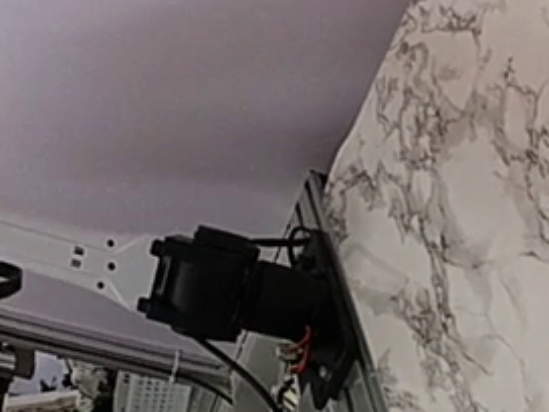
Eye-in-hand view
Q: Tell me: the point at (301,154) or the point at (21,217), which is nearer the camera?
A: The point at (21,217)
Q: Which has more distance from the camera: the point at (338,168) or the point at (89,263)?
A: The point at (338,168)
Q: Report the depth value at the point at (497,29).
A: About 0.441 meters
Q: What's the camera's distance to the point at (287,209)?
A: About 0.797 meters
